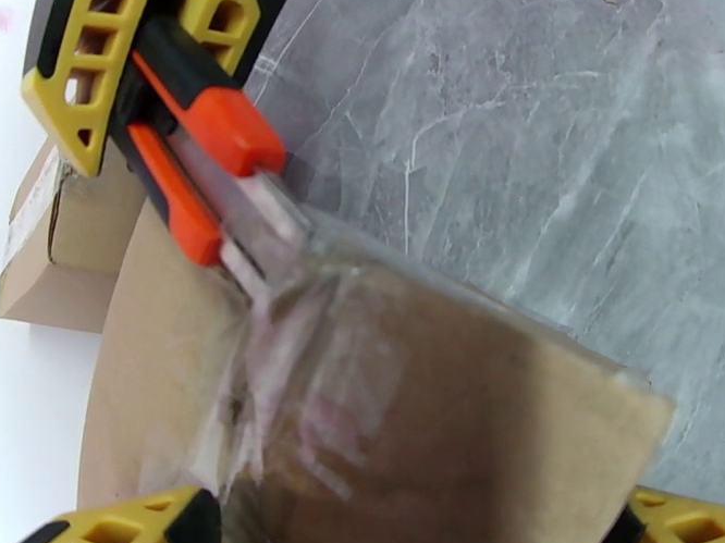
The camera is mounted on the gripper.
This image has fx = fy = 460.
1. How far does the box at column 71, row 222 sit from the gripper fingertips?
21 cm.
2. Compute the depth of the cardboard at column 506, row 449 in camera coordinates.
6 cm.
3. How much should the hand move in the plane at right angles to the fingers to point right at the cardboard at column 506, row 449?
Right by 1 cm, up by 4 cm.
